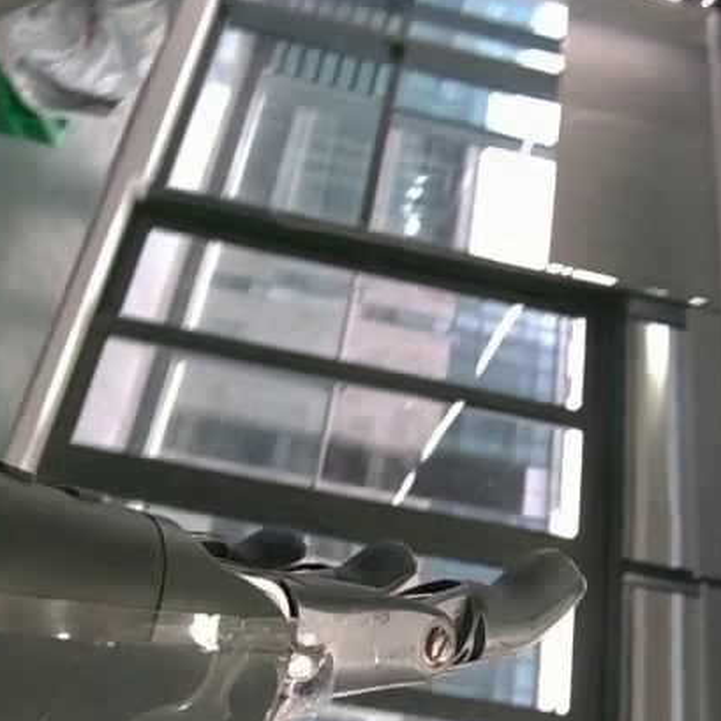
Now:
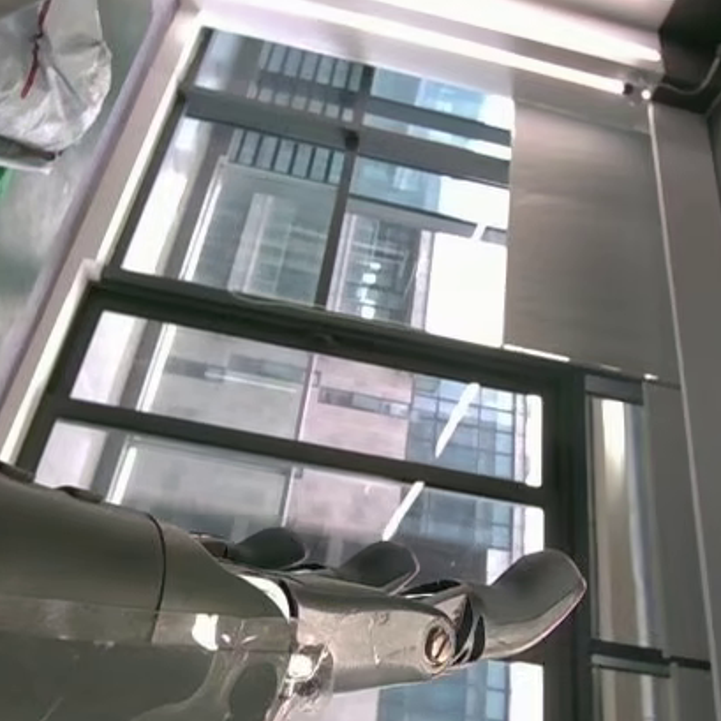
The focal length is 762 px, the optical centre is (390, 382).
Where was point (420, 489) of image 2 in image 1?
[460, 408]
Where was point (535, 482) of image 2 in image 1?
[575, 404]
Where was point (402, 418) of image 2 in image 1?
[445, 336]
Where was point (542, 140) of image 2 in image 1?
[595, 52]
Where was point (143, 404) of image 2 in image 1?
[190, 320]
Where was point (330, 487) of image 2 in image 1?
[372, 402]
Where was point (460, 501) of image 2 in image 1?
[501, 420]
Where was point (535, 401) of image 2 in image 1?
[578, 321]
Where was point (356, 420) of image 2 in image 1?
[399, 337]
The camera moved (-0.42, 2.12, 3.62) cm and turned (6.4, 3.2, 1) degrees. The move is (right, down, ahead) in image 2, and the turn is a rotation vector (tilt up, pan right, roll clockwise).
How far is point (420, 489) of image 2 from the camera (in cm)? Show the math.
Match in image 1: (460, 408)
Lens distortion: small
Without the rotation = (460, 408) rotated by (-6.4, -3.2, -1) degrees = (419, 493)
Shift in y = 493 - 489 = 4 px, too small to triangulate
Estimated depth ~ 277.4 cm
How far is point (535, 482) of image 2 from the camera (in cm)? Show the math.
Match in image 1: (575, 404)
Lens distortion: small
Without the rotation = (575, 404) rotated by (-6.4, -3.2, -1) degrees = (533, 486)
Shift in y = 486 - 482 = 4 px, too small to triangulate
Estimated depth ~ 284.4 cm
